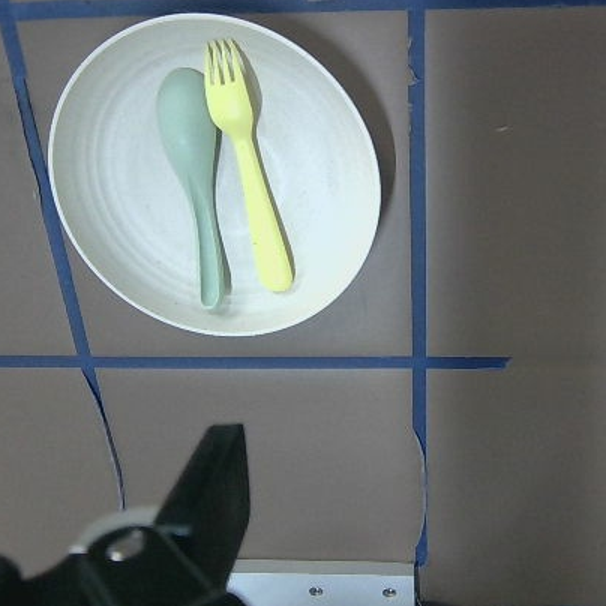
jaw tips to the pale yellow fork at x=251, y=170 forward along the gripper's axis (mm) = 281
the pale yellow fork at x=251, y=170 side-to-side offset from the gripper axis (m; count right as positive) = -0.112
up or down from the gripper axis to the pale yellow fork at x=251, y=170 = up
